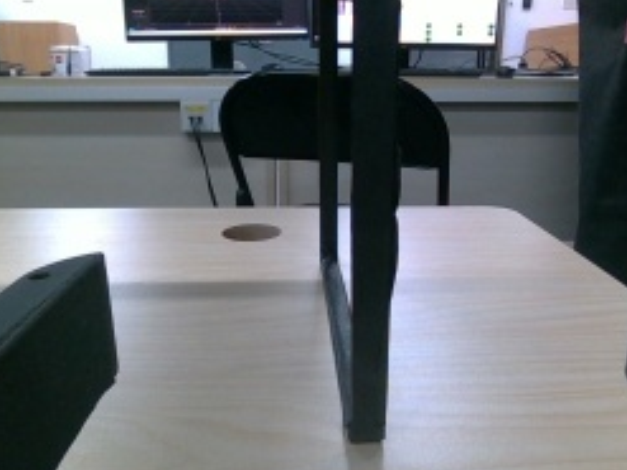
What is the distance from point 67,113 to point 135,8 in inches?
19.07

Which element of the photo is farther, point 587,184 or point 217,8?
point 217,8

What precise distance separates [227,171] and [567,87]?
971 millimetres

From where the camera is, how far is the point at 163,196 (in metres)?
1.624

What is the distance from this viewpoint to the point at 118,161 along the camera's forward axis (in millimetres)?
1589

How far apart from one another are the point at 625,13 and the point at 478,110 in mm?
437

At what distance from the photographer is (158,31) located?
5.979 feet

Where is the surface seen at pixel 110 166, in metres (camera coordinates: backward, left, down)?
(-1.594, 0.583, -0.197)

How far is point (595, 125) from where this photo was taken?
4.206 ft

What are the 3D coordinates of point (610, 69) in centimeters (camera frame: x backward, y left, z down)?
(-124.3, -67.2, -37.4)

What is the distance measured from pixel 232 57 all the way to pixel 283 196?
0.677 metres

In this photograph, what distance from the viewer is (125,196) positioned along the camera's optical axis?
1623 millimetres

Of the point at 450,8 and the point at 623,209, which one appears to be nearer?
the point at 623,209

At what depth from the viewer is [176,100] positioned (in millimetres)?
1533

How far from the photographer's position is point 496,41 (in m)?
1.772

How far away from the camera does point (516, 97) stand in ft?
4.992

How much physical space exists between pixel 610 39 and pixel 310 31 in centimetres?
92.5

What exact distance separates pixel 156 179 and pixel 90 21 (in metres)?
2.784

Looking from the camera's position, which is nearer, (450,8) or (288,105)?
(288,105)

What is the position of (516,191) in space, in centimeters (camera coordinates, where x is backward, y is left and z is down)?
(-160.2, -59.0, -12.5)

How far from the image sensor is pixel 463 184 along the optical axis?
63.07 inches
